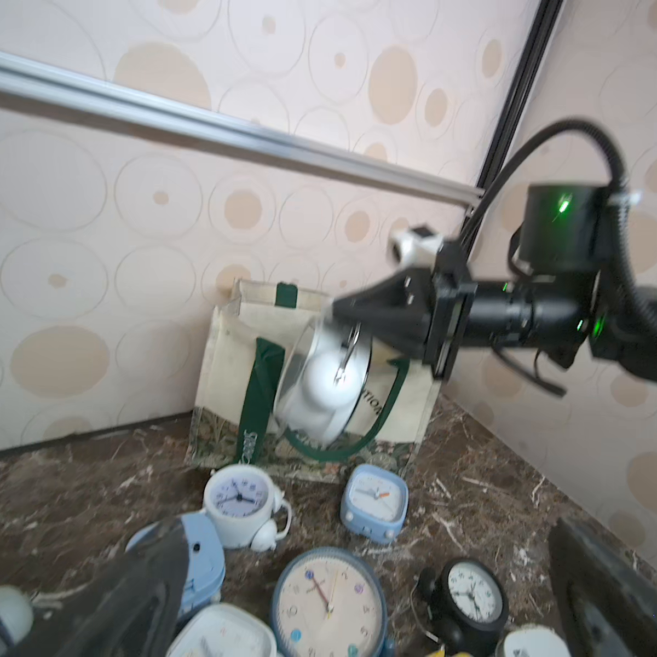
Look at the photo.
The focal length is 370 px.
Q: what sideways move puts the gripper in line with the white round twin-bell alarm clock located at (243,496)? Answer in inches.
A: left by 6.4 in
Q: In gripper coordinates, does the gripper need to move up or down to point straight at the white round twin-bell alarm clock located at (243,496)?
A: down
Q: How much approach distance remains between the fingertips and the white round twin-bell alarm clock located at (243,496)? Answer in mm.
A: 273 mm
